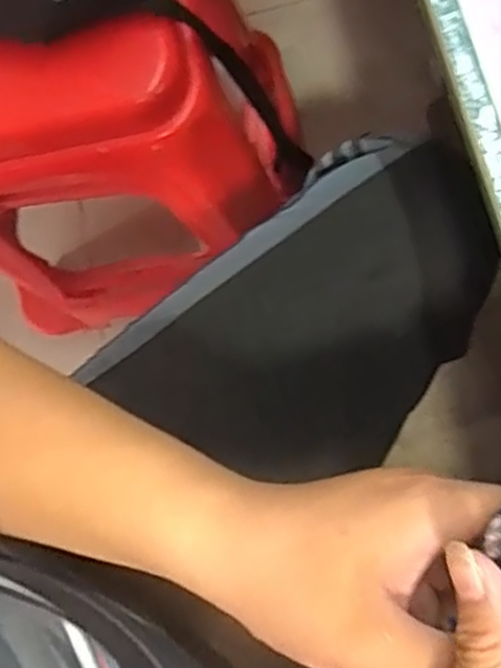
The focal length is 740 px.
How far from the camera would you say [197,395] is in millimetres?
443

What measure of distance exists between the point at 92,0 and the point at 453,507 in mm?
507

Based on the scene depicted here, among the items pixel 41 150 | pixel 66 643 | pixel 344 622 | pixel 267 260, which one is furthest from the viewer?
pixel 41 150

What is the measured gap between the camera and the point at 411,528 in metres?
0.27

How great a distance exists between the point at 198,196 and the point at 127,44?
0.17 meters

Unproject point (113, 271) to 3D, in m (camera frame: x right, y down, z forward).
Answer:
(-0.170, -0.081, 0.968)

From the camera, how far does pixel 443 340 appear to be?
518 millimetres

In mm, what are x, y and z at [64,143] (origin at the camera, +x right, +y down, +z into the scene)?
(-156, -163, 647)

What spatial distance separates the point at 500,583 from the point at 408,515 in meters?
0.05

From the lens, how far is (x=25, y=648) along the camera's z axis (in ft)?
1.04

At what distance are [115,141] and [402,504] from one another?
471mm

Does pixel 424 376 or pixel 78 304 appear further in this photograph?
pixel 78 304

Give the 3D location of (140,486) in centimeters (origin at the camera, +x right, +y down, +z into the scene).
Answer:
(-4.2, 5.9, 30.4)

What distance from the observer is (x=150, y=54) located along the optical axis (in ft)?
1.98

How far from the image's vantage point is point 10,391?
13.54 inches

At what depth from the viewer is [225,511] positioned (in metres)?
0.29

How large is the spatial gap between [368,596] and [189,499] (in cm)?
7.7

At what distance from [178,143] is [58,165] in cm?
10.6

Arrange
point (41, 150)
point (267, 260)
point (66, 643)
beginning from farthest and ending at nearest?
point (41, 150), point (267, 260), point (66, 643)

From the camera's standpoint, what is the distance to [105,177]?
2.285 ft

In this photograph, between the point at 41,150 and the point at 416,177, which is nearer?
the point at 416,177

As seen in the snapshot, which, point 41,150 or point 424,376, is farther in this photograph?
point 41,150

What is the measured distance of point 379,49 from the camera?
1123 millimetres
